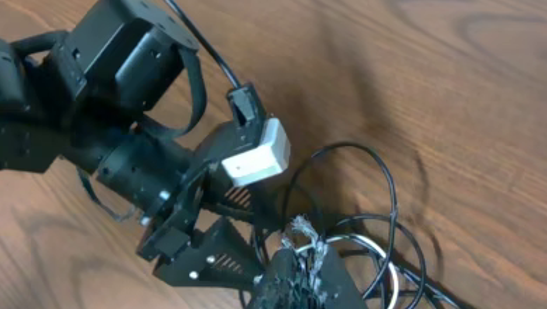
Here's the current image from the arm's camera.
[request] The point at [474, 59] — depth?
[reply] 48.4 centimetres or so.
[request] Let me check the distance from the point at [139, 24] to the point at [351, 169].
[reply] Estimated: 26.8 centimetres.
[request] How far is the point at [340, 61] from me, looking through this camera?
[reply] Maybe 53.2 centimetres.
